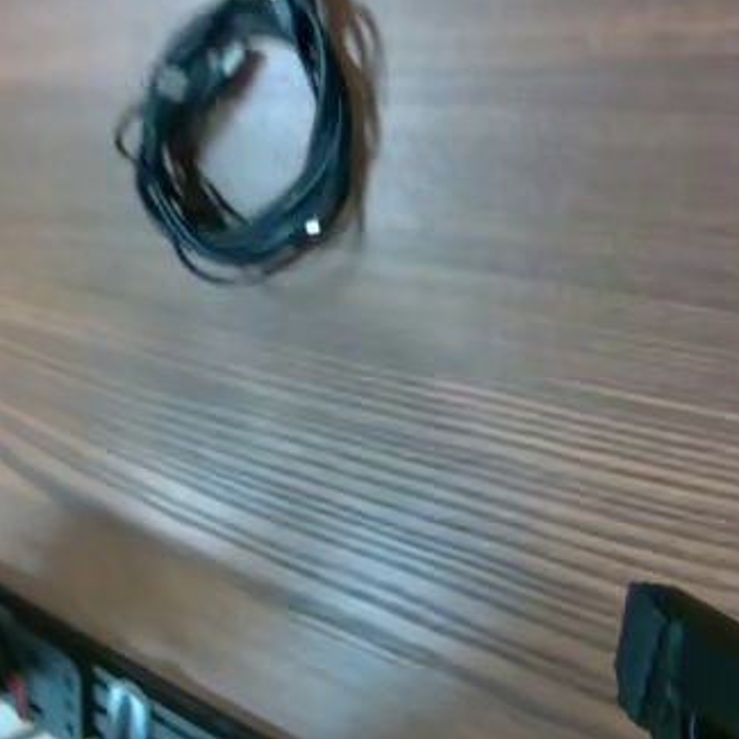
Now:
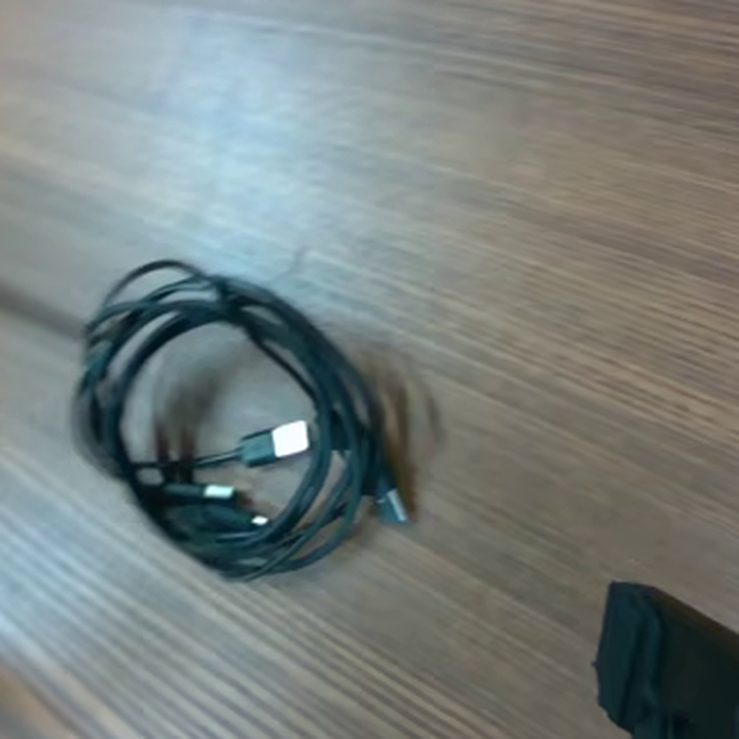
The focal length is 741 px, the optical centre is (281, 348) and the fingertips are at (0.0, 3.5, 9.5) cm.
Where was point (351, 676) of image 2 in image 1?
[381, 396]
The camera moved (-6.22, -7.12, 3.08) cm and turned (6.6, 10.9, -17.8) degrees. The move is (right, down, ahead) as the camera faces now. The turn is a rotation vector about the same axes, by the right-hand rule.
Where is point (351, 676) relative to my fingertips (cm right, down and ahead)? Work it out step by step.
Same point in image 1: (381, 396)
Lens distortion: small
Corrected for the turn = (381, 396) rotated by (-6.6, -10.9, 17.8) degrees = (209, 488)
Disparity in y = 488 - 676 = -188 px
Pixels from centre = 488 - 348 = 140 px
Depth = (focal length · move down - pixels from centre · move ahead) / disparity = (741 · (-7.12) - 140 · 3.08) / (-188) = (-5275.92 - 431.2) / (-188) = -5707.12 / (-188) = 30.4 cm
Right of the camera = (x - centre x) · depth / focal length = (351 - 281) · 30.4 / 741 = 2.9 cm
Down from the camera = (y - centre y) · depth / focal length = (676 - 348) · 30.4 / 741 = 13.5 cm
Offset = (right, down, depth) - fingertips = (2.9, 13.5, 30.4) - (0.0, 3.5, 9.5) = (2.9, 10.0, 20.9) cm
Between the fingers? no
